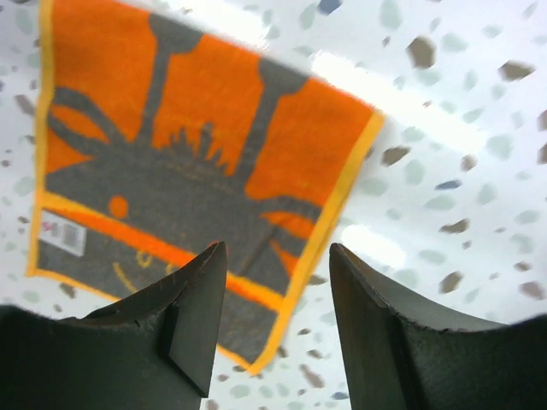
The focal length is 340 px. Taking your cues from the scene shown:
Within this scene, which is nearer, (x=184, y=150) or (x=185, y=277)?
(x=185, y=277)

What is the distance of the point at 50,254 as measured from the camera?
12.66 inches

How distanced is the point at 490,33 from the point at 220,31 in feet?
0.600

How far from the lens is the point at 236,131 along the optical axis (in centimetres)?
25.4

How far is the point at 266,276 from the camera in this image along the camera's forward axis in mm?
289

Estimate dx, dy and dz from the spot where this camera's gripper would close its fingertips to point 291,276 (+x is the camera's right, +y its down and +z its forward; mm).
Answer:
(10, 38, 136)

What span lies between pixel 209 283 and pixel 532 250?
0.256 m

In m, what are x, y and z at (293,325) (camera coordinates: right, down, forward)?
(0.012, 0.103, 0.302)

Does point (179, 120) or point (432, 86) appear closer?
point (432, 86)

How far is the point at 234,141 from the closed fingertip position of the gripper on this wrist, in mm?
133

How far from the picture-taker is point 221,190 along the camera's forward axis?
27.1cm

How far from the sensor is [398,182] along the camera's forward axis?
0.253 m

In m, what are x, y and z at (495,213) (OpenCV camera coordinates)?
(0.160, 0.002, 0.248)

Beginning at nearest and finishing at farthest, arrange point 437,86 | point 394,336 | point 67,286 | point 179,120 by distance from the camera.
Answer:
point 394,336 → point 437,86 → point 179,120 → point 67,286

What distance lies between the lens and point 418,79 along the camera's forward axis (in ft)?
0.758

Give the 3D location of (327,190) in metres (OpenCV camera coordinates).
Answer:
(0.036, -0.015, 0.257)

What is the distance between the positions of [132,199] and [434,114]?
249mm

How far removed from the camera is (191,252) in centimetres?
29.2

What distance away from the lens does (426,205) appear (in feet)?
0.835

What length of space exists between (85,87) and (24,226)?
15.4cm

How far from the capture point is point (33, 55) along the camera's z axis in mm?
268

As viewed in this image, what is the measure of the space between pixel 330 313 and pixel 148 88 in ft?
0.779

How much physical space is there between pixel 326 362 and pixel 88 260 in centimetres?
24.3

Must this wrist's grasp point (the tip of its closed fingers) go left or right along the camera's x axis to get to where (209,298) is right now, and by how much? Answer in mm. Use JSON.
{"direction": "left", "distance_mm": 22}

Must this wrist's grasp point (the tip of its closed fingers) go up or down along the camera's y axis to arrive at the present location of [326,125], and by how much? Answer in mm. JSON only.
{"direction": "up", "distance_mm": 78}

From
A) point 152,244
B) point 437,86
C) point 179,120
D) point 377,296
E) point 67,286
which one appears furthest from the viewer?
point 67,286

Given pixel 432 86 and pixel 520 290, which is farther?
pixel 520 290
